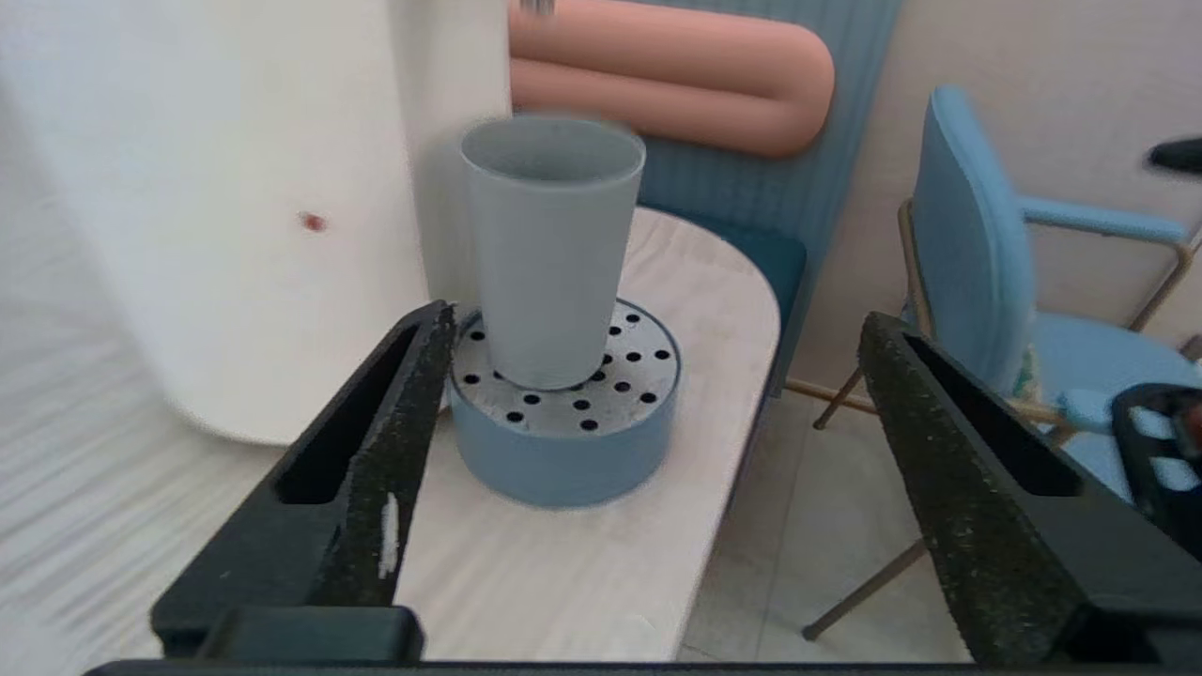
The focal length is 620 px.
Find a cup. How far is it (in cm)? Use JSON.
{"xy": [552, 165], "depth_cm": 29.9}
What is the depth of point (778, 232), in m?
1.24
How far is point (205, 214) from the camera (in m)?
0.25
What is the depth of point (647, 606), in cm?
27.2
